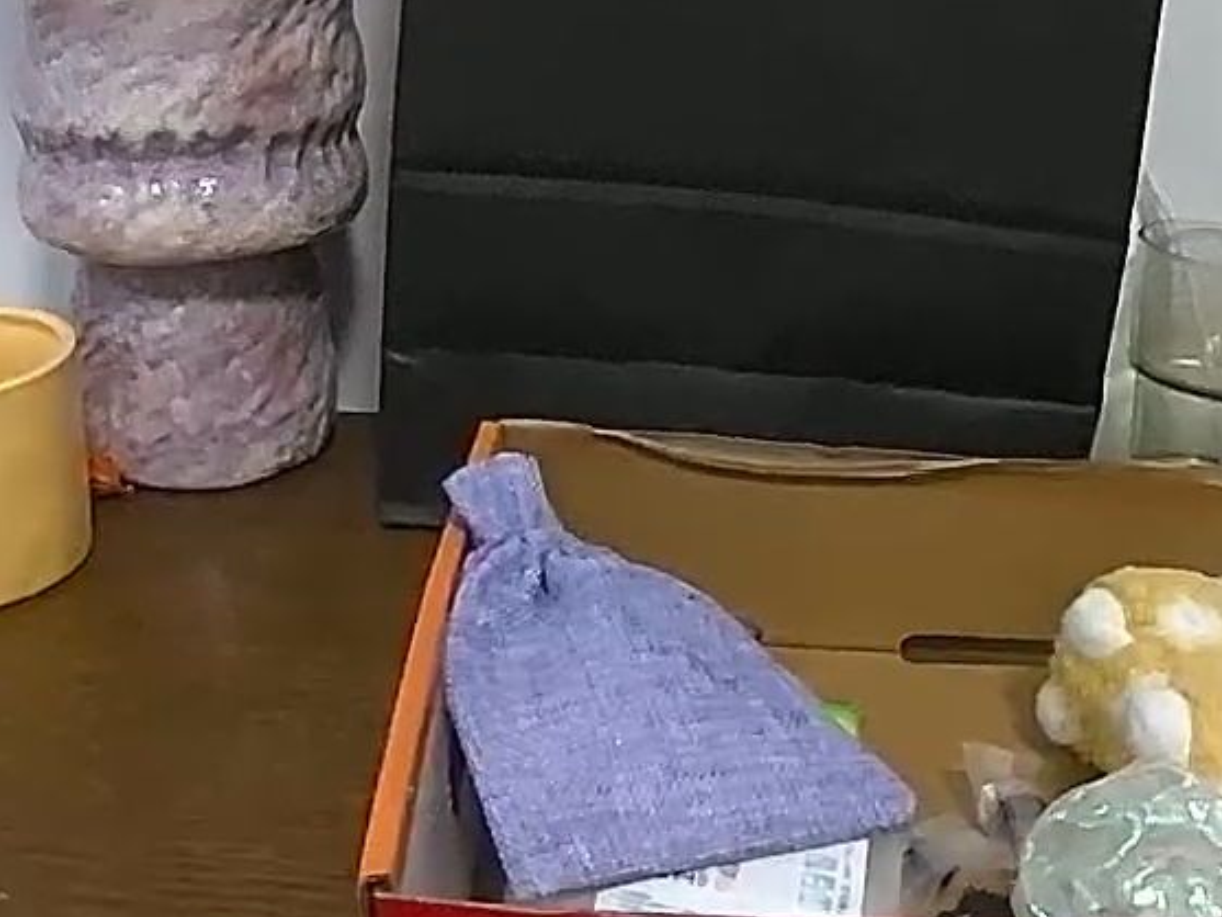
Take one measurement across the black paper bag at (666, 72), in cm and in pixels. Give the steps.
Actual size ≈ 24.8 cm
Edge pixels: (400, 47), (1143, 119)
Size in pixels = sqrt((1143 - 400)^2 + (119 - 47)^2) = 746 px
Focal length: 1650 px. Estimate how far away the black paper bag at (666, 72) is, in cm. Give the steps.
Depth = focal length * actual size / size in pixels = 1650 * 24.8 / 746 = 54.9 cm
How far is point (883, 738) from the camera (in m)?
0.478
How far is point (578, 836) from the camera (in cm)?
33.6
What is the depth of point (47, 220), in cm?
52.5
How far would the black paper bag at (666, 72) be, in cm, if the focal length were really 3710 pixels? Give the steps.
Depth = focal length * actual size / size in pixels = 3710 * 24.8 / 746 = 123.3 cm
